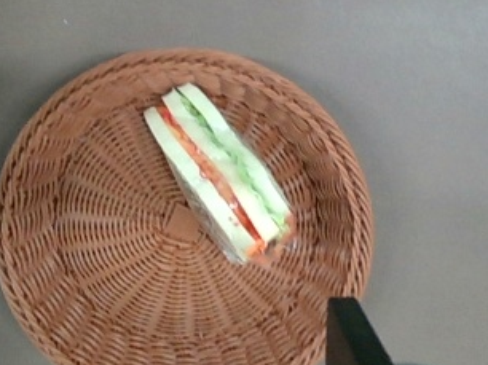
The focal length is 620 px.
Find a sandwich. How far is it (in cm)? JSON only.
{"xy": [228, 184], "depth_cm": 41.6}
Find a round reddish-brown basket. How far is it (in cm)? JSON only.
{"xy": [115, 282], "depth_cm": 52.2}
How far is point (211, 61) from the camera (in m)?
0.455
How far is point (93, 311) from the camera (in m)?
0.524
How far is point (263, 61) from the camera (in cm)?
51.3
